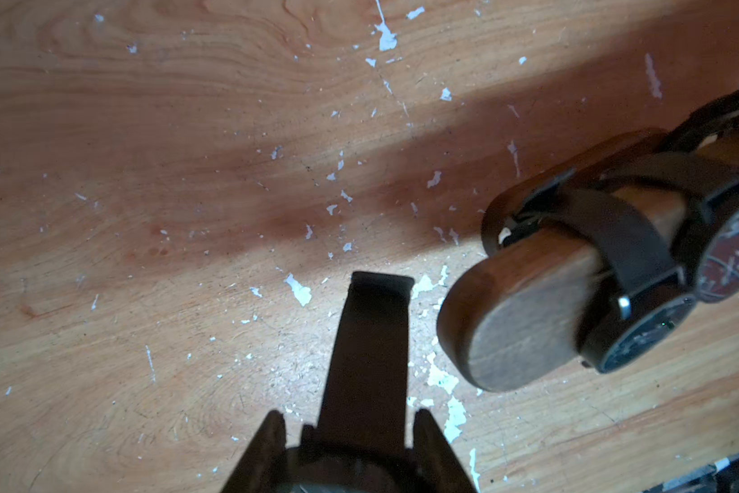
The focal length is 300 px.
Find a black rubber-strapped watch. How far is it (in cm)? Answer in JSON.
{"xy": [652, 301], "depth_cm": 9.9}
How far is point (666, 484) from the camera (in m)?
0.249
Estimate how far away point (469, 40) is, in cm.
17.1
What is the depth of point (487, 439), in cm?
21.5
